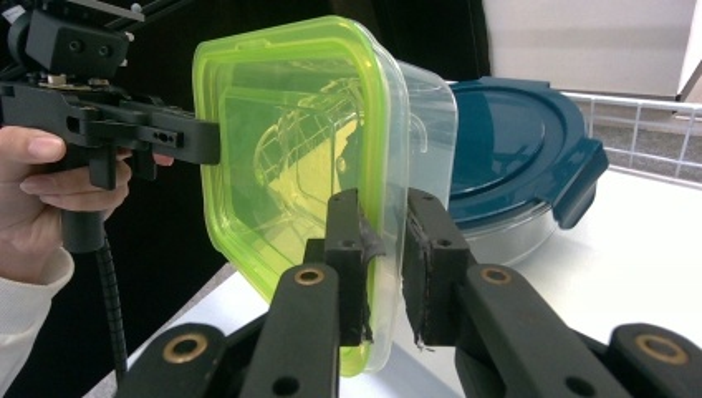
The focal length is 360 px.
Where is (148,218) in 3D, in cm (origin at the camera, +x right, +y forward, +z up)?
(-65.6, 116.3, -6.3)

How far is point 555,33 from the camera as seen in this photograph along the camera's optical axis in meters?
1.473

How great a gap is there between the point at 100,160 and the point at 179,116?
0.052 meters

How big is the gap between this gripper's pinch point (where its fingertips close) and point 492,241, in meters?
0.113

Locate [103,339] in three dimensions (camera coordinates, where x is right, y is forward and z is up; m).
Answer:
(-0.841, 1.216, -0.479)

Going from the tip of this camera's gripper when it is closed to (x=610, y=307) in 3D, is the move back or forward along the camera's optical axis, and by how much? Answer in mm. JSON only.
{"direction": "forward", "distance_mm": 72}

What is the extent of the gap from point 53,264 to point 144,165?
122 mm

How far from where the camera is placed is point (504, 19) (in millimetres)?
1583

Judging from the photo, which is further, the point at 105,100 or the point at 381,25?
the point at 381,25

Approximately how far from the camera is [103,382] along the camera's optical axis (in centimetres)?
125.3

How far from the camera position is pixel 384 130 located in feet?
0.270

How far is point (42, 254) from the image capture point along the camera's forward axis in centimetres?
26.3

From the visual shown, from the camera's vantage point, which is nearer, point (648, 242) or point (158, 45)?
point (648, 242)

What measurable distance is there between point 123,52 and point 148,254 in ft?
3.748

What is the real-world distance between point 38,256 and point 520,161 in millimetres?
334

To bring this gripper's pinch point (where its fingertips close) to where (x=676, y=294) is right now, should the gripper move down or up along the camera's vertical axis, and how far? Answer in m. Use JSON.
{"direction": "down", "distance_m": 0.042}

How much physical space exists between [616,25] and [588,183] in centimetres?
155.3

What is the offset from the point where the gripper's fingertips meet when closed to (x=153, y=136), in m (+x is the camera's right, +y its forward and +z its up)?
(-0.124, 0.097, 0.043)

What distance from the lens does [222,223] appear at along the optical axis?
23.4cm

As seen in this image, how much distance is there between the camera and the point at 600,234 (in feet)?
0.710

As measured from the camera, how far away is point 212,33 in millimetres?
1094

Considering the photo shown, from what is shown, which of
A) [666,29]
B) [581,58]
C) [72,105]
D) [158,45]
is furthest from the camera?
[581,58]

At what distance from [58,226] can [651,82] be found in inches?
70.88

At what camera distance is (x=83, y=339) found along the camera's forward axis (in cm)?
117.3

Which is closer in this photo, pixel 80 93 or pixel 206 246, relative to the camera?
pixel 80 93

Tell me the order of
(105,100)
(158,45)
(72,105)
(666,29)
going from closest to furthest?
(72,105)
(105,100)
(158,45)
(666,29)

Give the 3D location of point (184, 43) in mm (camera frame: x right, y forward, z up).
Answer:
(-486, 1050, 453)
